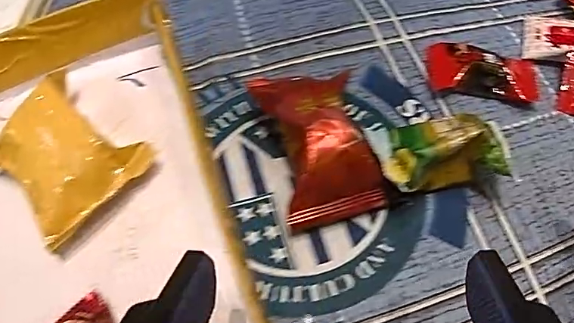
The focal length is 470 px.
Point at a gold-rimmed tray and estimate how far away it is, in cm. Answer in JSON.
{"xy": [186, 97], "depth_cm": 18.5}
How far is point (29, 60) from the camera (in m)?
0.219
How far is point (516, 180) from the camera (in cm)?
21.8
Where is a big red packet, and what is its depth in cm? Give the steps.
Location: (327, 148)
Edges: (301, 77), (342, 221)
Apparent size = √((342 - 301)² + (221 - 77)²) = 150 px
Real size ≈ 6.5 cm
Distance from the camera = focal length × real size / apparent size = 470 × 6.5 / 150 = 20.4 cm
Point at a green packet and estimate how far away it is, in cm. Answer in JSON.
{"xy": [445, 144], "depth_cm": 19.1}
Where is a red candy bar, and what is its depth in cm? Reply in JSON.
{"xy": [84, 321], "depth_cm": 16.1}
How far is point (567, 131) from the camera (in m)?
0.235
